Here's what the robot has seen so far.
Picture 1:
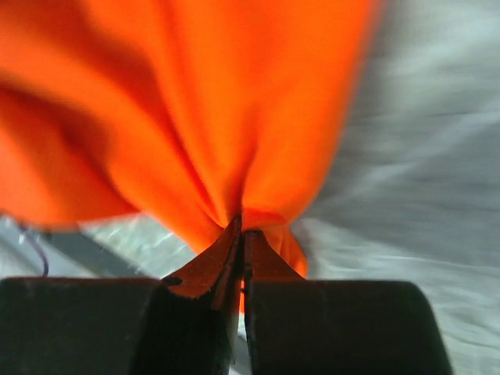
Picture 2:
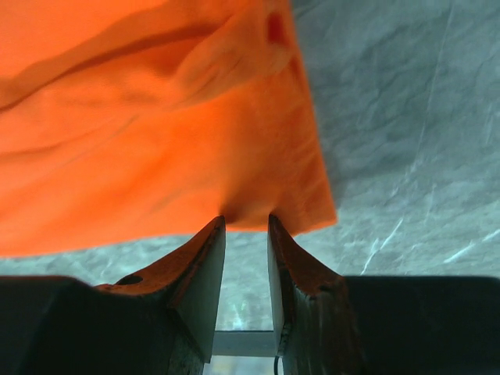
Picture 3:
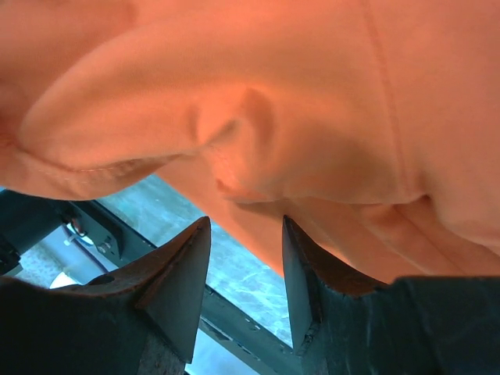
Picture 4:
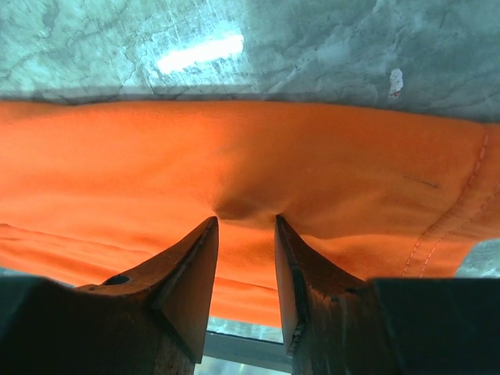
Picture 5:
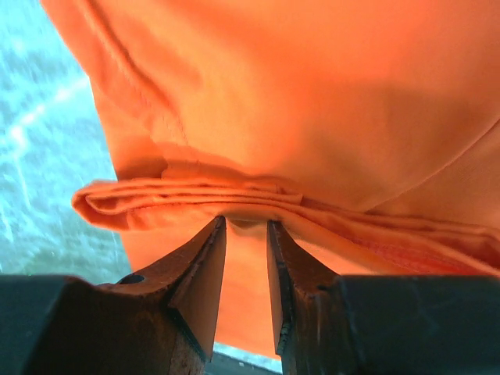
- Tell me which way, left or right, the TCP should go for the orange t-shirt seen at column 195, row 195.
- Going by the photo, left.
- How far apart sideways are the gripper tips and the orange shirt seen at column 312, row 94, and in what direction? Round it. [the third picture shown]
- Approximately 2cm to the right.
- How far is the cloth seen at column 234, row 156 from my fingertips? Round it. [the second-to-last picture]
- I'd put it at 4cm.
